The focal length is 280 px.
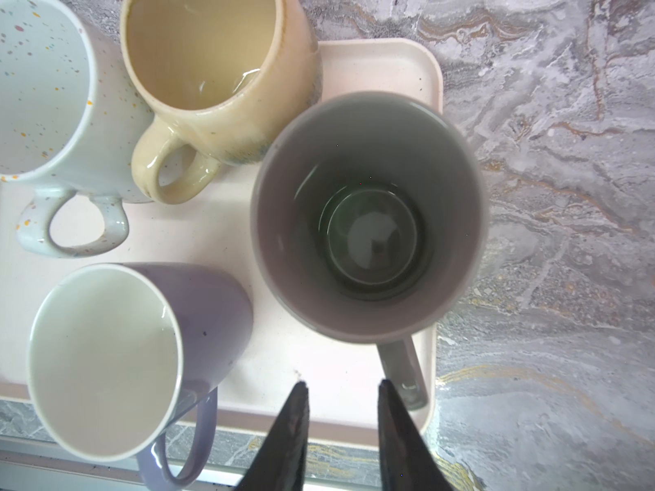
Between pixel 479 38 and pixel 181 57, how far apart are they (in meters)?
0.206

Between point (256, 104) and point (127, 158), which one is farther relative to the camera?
point (127, 158)

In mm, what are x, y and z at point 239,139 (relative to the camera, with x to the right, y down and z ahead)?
(-46, -53, 148)

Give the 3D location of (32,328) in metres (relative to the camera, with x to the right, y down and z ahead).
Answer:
(-0.146, 0.038, 0.146)

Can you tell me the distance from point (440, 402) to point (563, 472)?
88 millimetres

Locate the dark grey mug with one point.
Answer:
[367, 221]

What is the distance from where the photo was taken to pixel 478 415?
0.190 metres

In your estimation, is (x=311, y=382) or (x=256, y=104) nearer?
(x=256, y=104)

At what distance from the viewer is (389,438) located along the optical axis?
2.81 inches

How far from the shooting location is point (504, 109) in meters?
0.192

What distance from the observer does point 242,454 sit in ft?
0.718

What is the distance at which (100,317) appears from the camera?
171 mm

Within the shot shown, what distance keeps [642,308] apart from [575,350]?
0.050m

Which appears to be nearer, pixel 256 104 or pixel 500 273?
pixel 256 104

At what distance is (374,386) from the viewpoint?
0.200 meters

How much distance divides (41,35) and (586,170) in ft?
1.138

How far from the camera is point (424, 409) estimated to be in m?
0.189

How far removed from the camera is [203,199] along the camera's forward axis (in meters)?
0.228
